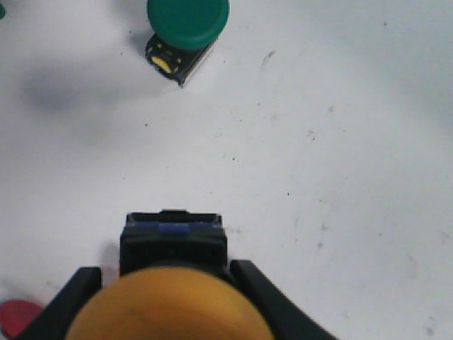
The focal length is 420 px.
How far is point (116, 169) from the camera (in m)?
0.270
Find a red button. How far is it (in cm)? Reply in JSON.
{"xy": [15, 314], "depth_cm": 24.8}
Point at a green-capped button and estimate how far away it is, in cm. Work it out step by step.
Location: (188, 7)
Edges: (147, 10), (228, 10)
Size in pixels = 228 - 147 = 81 px
Actual size ≈ 3.9 cm
Distance from the camera = focal length · actual size / size in pixels = 420 · 3.9 / 81 = 20.2 cm
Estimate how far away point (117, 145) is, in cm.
27.0
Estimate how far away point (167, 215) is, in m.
0.134
